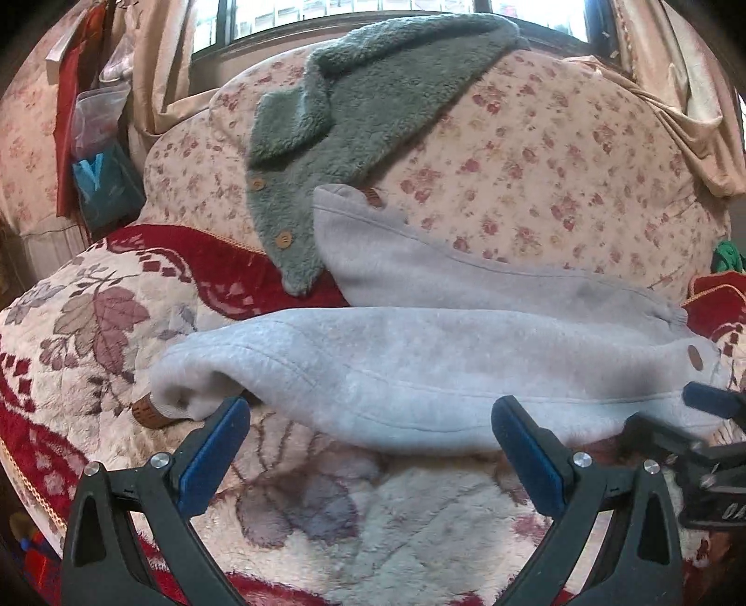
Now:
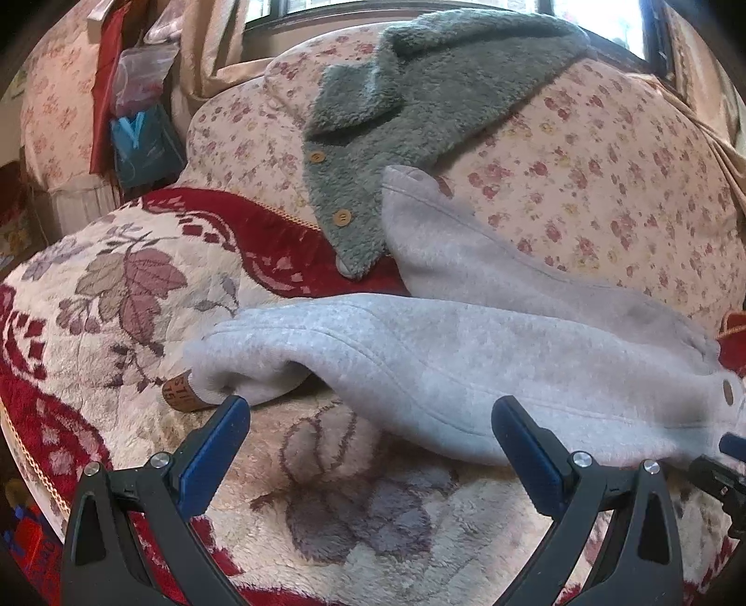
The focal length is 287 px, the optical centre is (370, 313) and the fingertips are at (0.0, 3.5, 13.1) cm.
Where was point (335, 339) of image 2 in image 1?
[253, 350]
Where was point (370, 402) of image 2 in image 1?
[287, 403]
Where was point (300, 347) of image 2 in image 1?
[221, 359]
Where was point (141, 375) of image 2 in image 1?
[117, 401]
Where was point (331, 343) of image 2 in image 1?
[247, 354]
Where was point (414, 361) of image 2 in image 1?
[337, 365]
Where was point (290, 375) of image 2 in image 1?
[221, 385]
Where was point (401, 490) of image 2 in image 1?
[330, 482]
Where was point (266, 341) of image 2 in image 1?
[198, 357]
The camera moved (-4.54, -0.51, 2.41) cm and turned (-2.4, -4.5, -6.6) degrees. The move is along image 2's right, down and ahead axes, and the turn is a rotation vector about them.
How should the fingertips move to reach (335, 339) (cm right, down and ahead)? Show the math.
Same point in image 1: (253, 350)
Lens distortion: too large to triangulate
Estimated depth ~ 15.8 cm
Right of the camera = (x - centre x) * depth / focal length = (335 - 370) * 15.8 / 287 = -1.9 cm
Down from the camera = (y - centre y) * depth / focal length = (339 - 313) * 15.8 / 287 = 1.4 cm
From the fingertips = (right, down, depth) - fingertips = (-1.9, 1.4, 15.8) - (0.0, 3.5, 13.1) = (-1.9, -2.1, 2.7) cm
Between the fingers? no
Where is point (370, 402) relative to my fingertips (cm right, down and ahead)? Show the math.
Same point in image 1: (287, 403)
Lens distortion: too large to triangulate
Estimated depth ~ 15.6 cm
Right of the camera ~ 0.0 cm
Down from the camera ~ 5.1 cm
From the fingertips = (right, down, depth) - fingertips = (0.0, 5.1, 15.6) - (0.0, 3.5, 13.1) = (0.0, 1.6, 2.5) cm
Between the fingers? no
